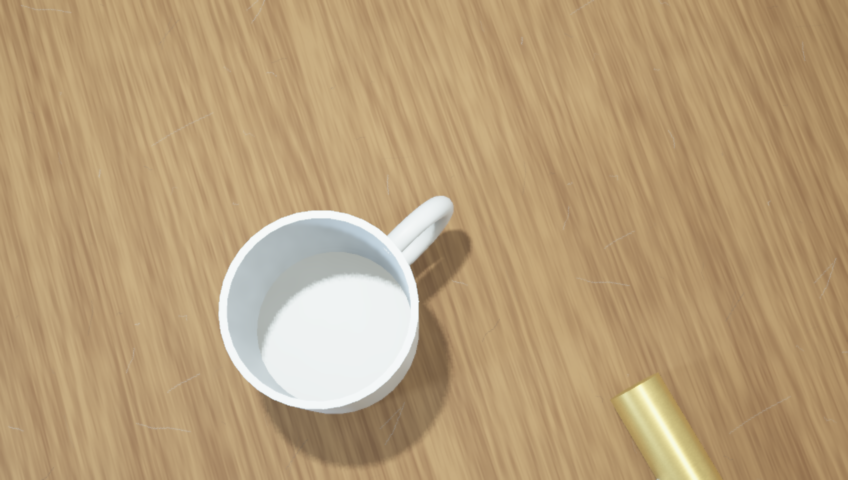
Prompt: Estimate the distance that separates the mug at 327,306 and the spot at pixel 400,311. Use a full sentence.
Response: The vector from the mug at 327,306 to the spot at pixel 400,311 has a length of 36 millimeters.

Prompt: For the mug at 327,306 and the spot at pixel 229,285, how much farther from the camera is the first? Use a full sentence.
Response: The difference in camera distance, the mug at 327,306 minus the spot at pixel 229,285, is 81 millimeters.

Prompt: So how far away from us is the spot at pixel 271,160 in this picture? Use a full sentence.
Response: Measured from the camera, the spot at pixel 271,160 is 536 millimeters away.

